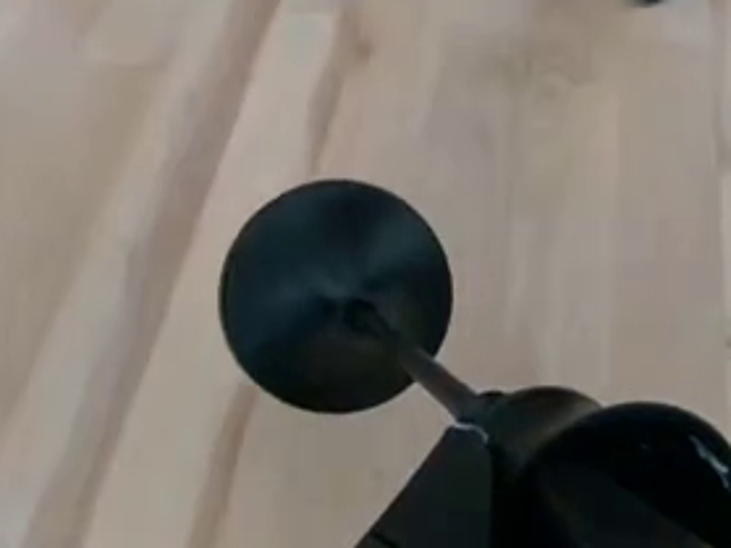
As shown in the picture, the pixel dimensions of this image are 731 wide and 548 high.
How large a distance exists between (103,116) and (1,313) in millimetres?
119

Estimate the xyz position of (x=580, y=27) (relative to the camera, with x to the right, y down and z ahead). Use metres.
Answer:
(0.117, -0.133, 0.457)

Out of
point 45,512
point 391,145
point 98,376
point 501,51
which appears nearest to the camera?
point 45,512

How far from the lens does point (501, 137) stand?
1.364 ft

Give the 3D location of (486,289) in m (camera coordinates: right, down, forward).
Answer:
(0.053, 0.007, 0.365)

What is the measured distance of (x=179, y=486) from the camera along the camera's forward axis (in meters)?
0.322

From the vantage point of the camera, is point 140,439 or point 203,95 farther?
point 203,95

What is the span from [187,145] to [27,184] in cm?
7.7

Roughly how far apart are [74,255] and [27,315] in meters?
0.035

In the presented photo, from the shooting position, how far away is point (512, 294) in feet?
1.189

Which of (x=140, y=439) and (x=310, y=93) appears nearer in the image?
(x=140, y=439)

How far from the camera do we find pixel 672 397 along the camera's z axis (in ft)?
1.083

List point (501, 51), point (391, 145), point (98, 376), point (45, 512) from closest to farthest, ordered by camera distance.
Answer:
point (45, 512) → point (98, 376) → point (391, 145) → point (501, 51)

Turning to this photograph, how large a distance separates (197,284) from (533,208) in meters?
0.155

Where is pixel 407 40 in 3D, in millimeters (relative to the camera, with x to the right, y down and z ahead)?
(23, -124, 459)

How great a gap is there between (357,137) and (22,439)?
8.04 inches

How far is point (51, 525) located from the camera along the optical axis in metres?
0.316

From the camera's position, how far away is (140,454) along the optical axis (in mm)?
330

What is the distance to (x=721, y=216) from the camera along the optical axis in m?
0.381

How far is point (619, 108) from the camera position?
42.2 centimetres

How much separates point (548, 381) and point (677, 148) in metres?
0.146

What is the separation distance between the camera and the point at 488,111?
42.5cm

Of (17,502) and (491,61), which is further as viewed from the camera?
(491,61)
